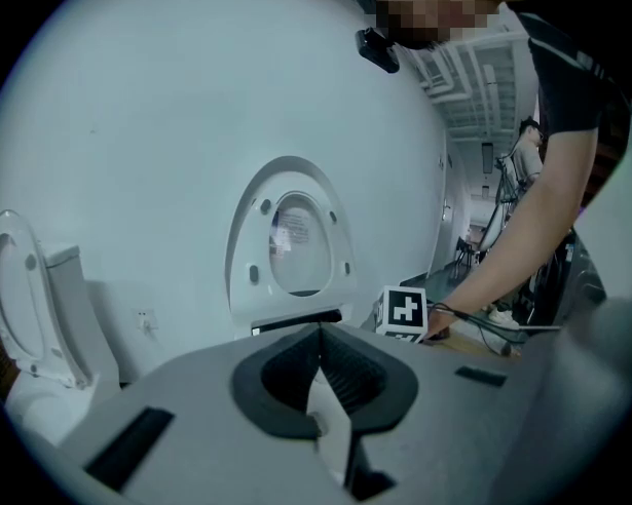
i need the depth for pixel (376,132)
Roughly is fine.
70 cm
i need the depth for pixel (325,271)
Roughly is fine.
51 cm
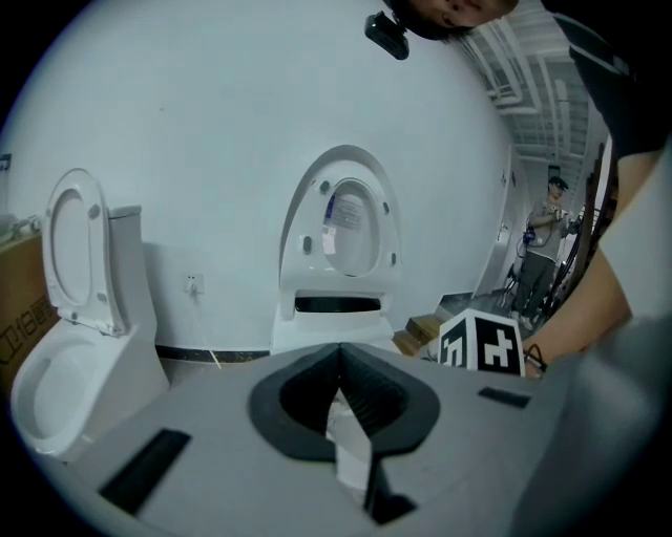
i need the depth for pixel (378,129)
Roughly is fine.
51 cm
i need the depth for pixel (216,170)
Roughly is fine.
38 cm
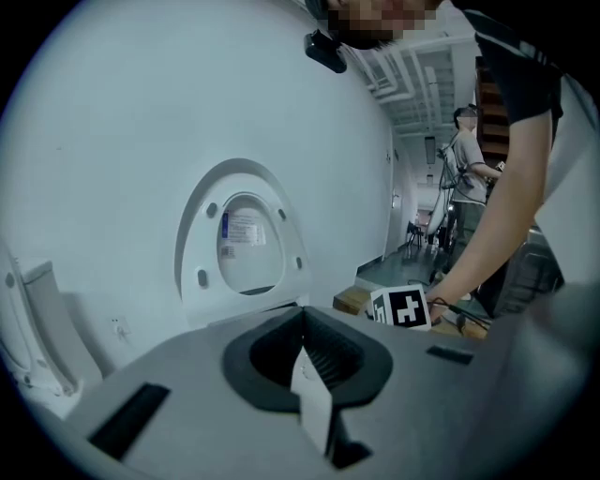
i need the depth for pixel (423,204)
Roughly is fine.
374 cm
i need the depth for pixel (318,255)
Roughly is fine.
86 cm
